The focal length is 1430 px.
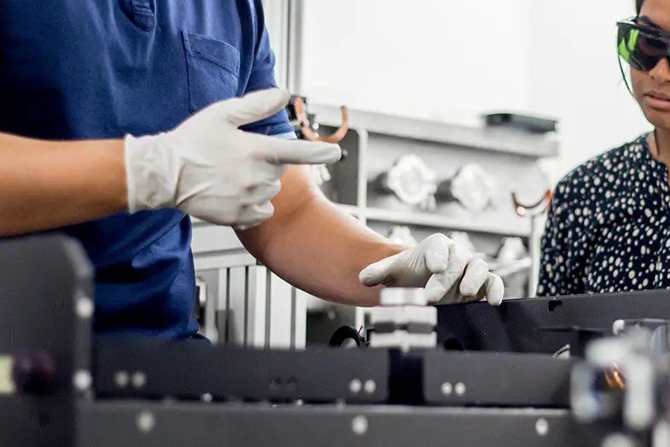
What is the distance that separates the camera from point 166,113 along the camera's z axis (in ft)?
5.94

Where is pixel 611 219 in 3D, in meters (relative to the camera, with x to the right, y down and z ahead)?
(0.57, -0.01, 2.93)

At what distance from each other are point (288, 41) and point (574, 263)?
60.9 inches

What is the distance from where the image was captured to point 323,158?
1.53m

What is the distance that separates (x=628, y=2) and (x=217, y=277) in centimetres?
277

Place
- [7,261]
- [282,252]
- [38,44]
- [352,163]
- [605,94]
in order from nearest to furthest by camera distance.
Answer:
[7,261], [38,44], [282,252], [352,163], [605,94]

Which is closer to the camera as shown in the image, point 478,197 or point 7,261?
point 7,261

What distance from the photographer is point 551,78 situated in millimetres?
5799

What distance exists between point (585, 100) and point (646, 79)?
3.02 metres

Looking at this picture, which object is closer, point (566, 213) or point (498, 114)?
point (566, 213)

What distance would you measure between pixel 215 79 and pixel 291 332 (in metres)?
1.81

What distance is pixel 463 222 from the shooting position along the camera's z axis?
4543 millimetres

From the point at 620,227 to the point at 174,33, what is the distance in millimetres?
1339

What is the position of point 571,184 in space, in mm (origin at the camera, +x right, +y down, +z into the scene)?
(508, -84, 3045)

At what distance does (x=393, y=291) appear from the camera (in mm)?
1143

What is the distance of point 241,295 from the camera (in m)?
3.54

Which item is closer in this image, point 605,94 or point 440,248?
point 440,248

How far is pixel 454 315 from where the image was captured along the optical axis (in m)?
1.55

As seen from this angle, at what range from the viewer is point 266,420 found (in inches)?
39.0

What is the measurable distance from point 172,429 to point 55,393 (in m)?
0.08

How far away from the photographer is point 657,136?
296 centimetres

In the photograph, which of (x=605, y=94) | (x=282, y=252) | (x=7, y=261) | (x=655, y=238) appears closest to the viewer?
(x=7, y=261)

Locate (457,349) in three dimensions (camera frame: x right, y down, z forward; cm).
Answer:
(13, 13, 151)
